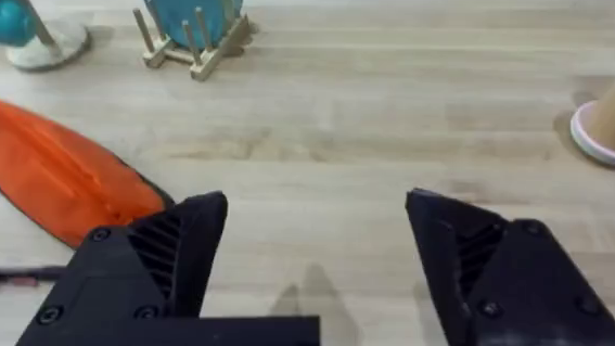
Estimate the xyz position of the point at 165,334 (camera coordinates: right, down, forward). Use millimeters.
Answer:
(-36, 41, 100)

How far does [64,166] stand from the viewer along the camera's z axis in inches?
11.98

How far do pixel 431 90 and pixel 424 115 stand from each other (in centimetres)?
4.2

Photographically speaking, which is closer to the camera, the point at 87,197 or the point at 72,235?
the point at 87,197

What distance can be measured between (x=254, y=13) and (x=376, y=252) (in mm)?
388

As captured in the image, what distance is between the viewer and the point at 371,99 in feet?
1.501

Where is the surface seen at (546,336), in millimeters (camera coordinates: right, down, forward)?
(59, 41, 98)

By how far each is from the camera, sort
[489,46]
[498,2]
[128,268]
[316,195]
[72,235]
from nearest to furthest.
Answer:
[128,268] → [72,235] → [316,195] → [489,46] → [498,2]

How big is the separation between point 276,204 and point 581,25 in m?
0.477

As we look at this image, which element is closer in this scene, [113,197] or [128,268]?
[128,268]

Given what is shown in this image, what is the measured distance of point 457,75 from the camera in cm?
47.5

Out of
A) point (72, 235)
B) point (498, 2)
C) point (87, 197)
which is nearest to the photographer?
point (87, 197)

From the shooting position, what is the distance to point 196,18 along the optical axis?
1.532 feet

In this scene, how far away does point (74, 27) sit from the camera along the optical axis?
21.32 inches

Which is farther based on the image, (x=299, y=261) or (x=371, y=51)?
(x=371, y=51)

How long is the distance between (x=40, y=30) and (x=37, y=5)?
12.8 centimetres

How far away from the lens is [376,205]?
378 mm

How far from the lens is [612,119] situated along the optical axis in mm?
365

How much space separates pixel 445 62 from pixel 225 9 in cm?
27.2

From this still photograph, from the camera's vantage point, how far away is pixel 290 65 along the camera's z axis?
1.628ft

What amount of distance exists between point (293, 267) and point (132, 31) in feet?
1.344

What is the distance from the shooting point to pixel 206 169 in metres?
0.409

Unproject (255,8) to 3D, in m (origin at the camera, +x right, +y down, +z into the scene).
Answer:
(-0.075, -0.237, 0.570)
